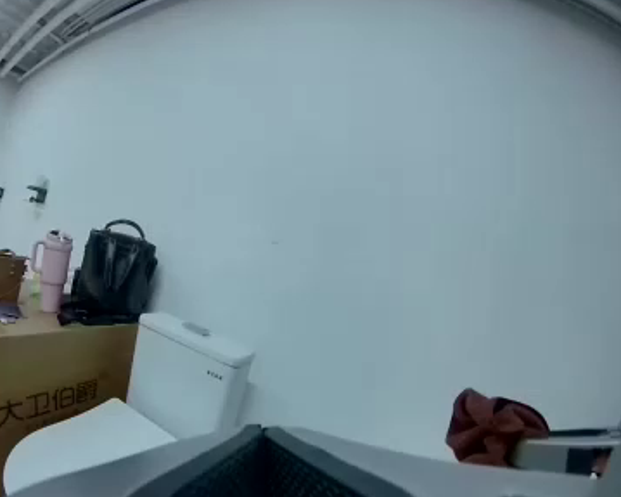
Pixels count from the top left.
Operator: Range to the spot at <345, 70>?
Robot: ~0.955 meters
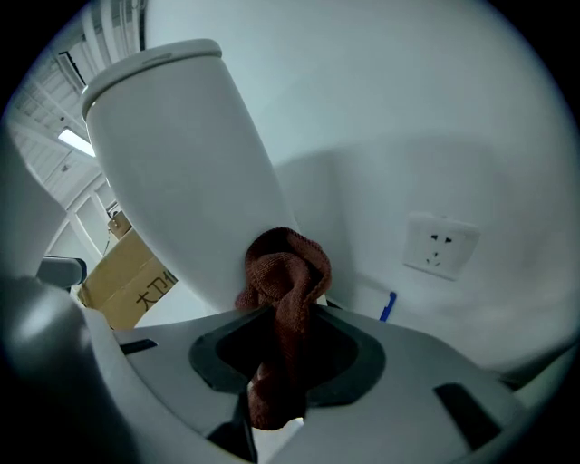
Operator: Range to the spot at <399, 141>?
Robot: ~0.096 meters
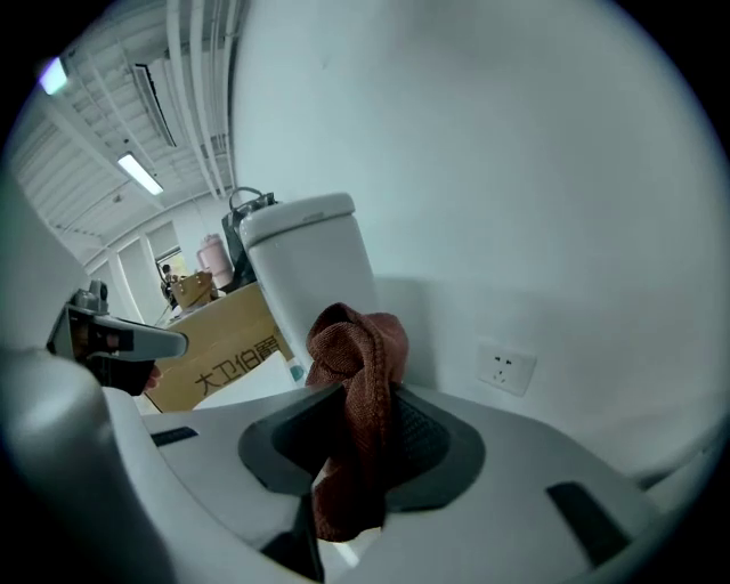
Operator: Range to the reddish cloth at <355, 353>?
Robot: ~0.106 meters
